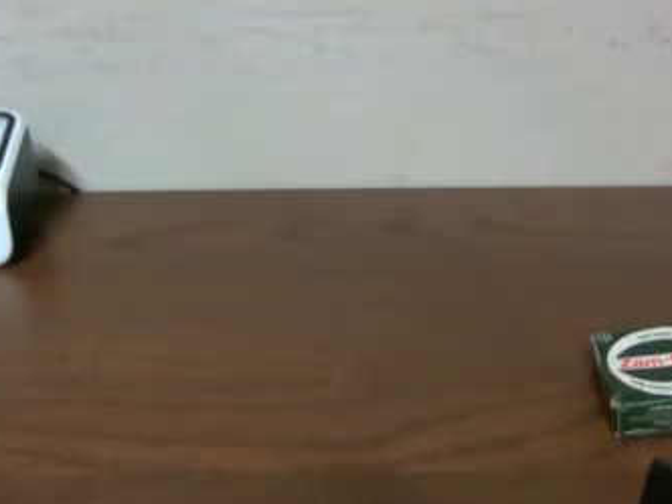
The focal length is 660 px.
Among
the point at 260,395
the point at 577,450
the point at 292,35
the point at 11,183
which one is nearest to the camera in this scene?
the point at 577,450

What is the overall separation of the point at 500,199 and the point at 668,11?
204 millimetres

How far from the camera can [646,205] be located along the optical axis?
60.7 cm

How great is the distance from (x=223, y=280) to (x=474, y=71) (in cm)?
29.2

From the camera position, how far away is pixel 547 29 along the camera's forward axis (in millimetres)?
580

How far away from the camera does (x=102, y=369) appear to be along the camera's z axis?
0.381 metres

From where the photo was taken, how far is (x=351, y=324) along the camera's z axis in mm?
430

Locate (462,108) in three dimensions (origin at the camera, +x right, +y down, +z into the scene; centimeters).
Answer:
(11.2, -12.8, 60.5)

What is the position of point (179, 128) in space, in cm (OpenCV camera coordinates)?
(-14.3, -11.1, 59.4)

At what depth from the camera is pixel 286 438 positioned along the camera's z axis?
33.7 cm

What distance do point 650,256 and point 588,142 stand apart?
0.486ft

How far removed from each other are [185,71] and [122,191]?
13.0cm

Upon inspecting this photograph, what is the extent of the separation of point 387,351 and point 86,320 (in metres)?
0.200

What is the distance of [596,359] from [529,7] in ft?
1.037

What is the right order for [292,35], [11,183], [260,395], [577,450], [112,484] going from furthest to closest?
[292,35] → [11,183] → [260,395] → [577,450] → [112,484]

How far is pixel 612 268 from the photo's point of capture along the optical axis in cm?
50.4

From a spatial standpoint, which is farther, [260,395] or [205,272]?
[205,272]

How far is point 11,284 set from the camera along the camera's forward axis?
465 mm

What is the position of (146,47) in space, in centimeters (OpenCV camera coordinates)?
(-16.2, -17.4, 56.0)

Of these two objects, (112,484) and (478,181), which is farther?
(478,181)

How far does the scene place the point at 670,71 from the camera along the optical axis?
0.604 metres

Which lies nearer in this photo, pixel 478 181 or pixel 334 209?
pixel 334 209

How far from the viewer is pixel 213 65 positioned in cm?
57.2
